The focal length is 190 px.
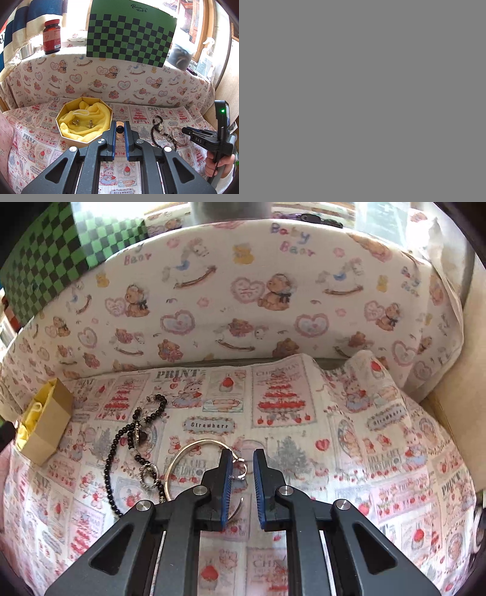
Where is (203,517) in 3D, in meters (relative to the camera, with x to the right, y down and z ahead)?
(-0.016, 0.044, 0.064)

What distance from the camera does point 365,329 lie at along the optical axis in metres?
0.161

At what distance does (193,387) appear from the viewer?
0.184 metres

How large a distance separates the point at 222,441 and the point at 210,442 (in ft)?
0.034

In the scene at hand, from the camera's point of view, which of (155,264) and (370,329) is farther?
(370,329)

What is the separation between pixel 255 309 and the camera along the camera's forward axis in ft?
0.512

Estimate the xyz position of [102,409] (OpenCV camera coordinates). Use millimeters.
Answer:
(-168, 2, 176)

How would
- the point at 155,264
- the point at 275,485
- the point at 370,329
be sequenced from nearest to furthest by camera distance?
the point at 275,485
the point at 155,264
the point at 370,329

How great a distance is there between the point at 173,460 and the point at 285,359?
0.142 metres

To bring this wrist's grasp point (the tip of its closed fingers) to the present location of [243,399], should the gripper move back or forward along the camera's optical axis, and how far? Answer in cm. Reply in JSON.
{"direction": "forward", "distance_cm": 3.9}

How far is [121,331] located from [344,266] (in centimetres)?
23.5

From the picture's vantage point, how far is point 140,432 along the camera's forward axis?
0.481 feet

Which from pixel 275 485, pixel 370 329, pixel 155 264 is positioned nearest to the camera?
pixel 275 485

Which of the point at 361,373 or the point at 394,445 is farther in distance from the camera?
the point at 361,373

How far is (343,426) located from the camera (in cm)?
13.2

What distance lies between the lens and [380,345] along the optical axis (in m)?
0.173

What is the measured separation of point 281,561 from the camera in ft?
0.292

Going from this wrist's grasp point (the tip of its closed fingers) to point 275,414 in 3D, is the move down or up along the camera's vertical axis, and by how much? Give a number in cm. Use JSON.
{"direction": "up", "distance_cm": 3.0}

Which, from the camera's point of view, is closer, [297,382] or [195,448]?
[195,448]

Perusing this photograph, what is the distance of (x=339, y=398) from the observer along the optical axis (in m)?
0.167

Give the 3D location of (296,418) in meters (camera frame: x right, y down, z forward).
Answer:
(0.044, 0.010, 0.151)

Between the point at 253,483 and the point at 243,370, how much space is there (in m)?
0.115

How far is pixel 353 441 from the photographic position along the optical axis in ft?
0.413

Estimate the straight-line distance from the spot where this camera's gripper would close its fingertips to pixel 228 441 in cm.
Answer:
2.3

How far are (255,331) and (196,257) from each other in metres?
0.094

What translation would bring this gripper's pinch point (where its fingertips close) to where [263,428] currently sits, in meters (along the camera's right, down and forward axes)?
(0.016, -0.019, 0.021)

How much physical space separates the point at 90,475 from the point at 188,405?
0.417 ft
